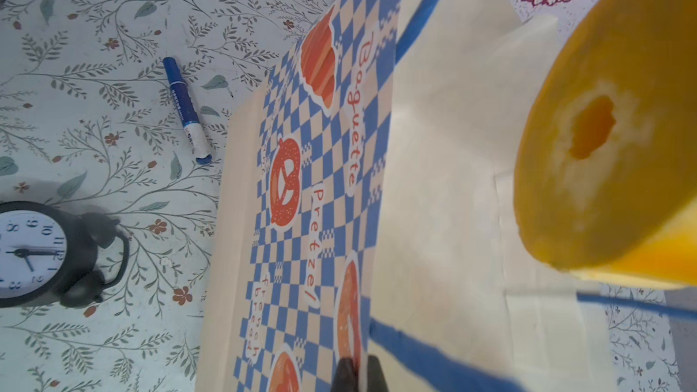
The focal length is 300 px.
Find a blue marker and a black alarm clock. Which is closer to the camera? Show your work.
Blue marker: at (190, 121), depth ~ 34.6 cm
Black alarm clock: at (31, 246), depth ~ 26.5 cm
Compare the depths: 26.5 < 34.6
Closer: black alarm clock
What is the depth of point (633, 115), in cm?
7.7
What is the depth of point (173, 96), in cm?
35.1
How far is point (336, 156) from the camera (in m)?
0.124
